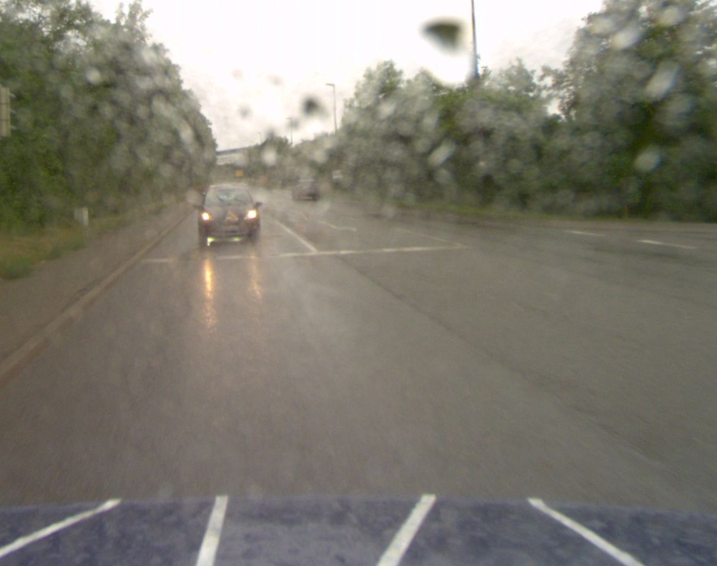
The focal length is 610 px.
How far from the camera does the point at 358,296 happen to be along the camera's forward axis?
9.16m

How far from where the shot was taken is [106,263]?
11837 mm

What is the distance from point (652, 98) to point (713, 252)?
1593 cm

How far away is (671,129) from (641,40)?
13.5ft

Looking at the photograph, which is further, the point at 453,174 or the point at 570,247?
the point at 453,174

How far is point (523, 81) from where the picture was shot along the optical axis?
28.9 metres

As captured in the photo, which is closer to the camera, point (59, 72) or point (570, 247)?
point (570, 247)

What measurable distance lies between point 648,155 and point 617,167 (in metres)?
1.21

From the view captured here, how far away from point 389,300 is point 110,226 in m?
16.0

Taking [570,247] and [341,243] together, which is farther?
[341,243]

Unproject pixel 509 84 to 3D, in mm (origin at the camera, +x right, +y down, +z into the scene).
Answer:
(7585, -10597, 33582)

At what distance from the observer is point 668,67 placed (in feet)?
88.4

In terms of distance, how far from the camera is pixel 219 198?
17.7 metres

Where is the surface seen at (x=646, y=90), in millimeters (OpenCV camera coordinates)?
(11424, -8108, 27449)

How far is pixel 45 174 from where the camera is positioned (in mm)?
15416

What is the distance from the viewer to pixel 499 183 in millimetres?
26482

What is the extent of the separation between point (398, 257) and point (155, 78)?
2692cm

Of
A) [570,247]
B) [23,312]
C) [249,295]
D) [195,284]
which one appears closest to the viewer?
[23,312]

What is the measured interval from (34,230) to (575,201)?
844 inches

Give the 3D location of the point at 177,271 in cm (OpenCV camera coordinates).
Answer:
(-350, -19, 1134)

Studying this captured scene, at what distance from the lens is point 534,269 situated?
11.5 m

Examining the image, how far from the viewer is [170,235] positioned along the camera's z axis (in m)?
18.6

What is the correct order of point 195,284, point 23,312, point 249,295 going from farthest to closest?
1. point 195,284
2. point 249,295
3. point 23,312
